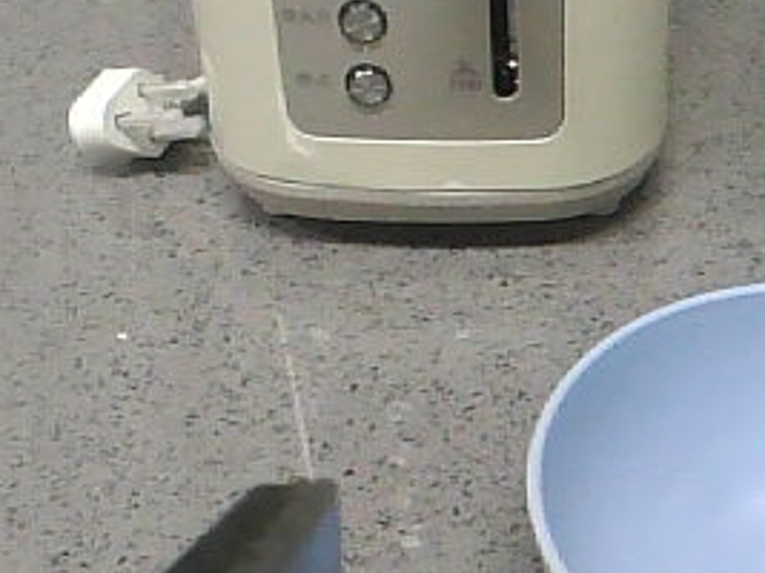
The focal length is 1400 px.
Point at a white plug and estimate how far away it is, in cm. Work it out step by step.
Position in the image: (130, 116)
Edges: (134, 70), (141, 155)
Span in pixels = sqrt((141 - 134)**2 + (155 - 70)**2) = 85 px
True span ~ 3.0 cm
Distance = focal length * true span / span in pixels = 1400 * 3.0 / 85 = 49.4 cm
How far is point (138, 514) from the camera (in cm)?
36.1
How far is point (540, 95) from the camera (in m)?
0.42
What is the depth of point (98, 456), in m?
0.38
